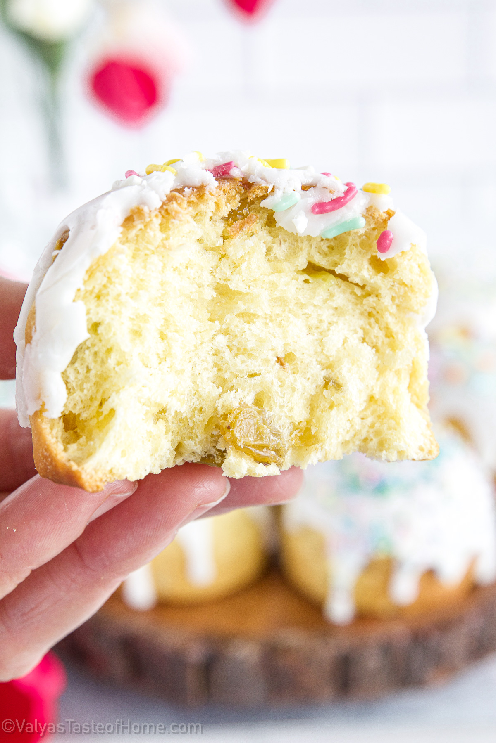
Euclidean distance the point at [201, 412] to the golden raisin seen at [253, 435]: 0.4 inches
camera range to the golden raisin: 6.3 inches
distance from camera to the point at [315, 426]: 6.5 inches
farther from lens, the point at [69, 327] or the point at [33, 601]: the point at [33, 601]
distance from camera to the bitten cupcake seen at [226, 326]: 6.4 inches
